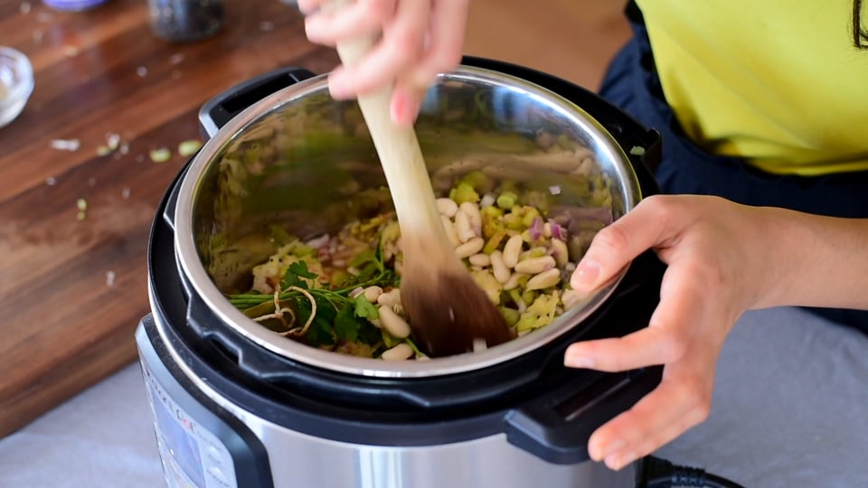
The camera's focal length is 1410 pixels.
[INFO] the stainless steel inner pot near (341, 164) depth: 84.7 cm
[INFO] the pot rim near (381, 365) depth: 62.0 cm
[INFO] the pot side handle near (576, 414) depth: 61.5 cm
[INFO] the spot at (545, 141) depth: 79.5 cm
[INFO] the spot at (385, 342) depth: 75.7 cm
